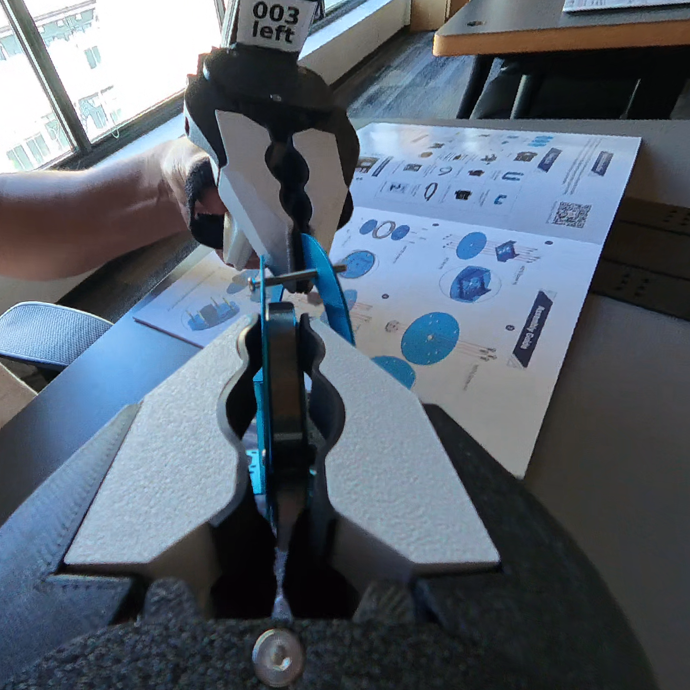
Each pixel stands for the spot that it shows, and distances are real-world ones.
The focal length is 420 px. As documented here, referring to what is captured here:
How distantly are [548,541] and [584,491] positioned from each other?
6.36 inches

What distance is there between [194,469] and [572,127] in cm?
56.1

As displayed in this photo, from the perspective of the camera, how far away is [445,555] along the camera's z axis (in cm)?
6.6

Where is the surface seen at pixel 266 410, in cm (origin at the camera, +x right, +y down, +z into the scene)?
(-2.3, 1.9, 11.6)

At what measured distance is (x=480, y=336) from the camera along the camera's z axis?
0.283m

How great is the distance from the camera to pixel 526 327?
28.5 cm

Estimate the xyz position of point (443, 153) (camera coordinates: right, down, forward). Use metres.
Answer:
(0.090, -0.186, 0.443)

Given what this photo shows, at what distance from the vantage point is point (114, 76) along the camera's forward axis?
6.182 feet

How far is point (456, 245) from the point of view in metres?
0.350

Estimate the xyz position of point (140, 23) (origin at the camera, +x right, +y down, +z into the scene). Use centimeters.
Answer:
(-98.1, -151.3, 195.6)

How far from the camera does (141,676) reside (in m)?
0.043

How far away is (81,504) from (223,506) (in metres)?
0.024

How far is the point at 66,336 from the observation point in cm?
48.3

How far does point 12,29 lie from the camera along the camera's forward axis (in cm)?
145.4

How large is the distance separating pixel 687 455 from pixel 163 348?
302mm

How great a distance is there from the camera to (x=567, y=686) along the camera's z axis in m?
0.053
